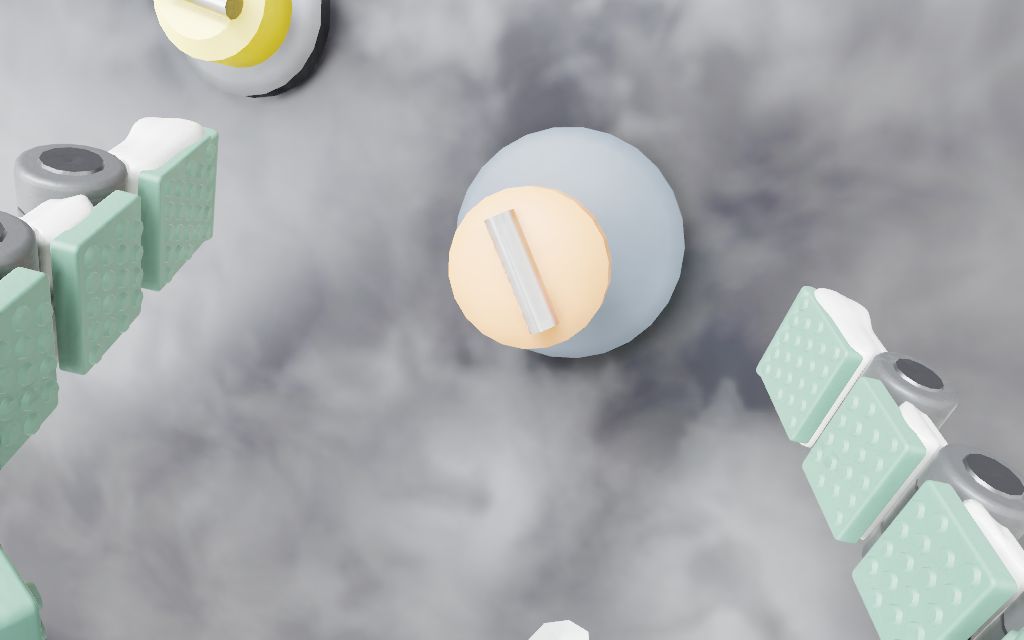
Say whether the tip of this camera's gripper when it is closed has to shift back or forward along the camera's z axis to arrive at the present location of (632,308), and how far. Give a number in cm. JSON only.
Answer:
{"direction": "forward", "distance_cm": 6.5}

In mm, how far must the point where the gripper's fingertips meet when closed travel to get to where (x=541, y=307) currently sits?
13

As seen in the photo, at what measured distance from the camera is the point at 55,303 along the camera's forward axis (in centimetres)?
10.1

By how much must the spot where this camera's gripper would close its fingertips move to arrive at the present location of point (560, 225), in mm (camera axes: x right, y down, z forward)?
(10, -8, 6)

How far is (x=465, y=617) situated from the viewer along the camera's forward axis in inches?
10.17

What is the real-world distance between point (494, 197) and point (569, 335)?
0.034 meters

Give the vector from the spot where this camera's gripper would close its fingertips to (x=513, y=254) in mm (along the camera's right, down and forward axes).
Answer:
(1, -1, 5)

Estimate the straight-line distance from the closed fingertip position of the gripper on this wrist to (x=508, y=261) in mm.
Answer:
6

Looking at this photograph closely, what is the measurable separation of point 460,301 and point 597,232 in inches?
1.35

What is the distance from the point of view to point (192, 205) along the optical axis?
0.131 meters

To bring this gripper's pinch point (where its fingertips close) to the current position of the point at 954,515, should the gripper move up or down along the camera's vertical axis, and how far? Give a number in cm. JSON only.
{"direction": "down", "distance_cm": 3.9}

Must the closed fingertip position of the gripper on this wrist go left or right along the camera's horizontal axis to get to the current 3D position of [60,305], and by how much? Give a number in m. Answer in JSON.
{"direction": "left", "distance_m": 0.061}

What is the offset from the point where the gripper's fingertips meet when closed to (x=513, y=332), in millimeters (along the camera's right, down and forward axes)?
(1, 15, 13)

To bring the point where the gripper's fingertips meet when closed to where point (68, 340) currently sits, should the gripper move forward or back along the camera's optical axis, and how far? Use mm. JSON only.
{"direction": "back", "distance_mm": 45}

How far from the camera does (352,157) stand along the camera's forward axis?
0.236m

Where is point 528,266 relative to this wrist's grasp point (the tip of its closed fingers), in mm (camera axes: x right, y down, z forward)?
(4, 1, 6)

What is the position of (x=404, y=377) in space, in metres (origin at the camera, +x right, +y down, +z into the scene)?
(-0.036, 0.019, 0.247)

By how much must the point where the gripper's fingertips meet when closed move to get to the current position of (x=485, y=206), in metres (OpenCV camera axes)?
(-0.005, -0.012, 0.012)

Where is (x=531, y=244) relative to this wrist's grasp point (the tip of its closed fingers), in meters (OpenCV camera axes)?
(0.004, -0.004, 0.008)

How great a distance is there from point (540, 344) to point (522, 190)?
34mm
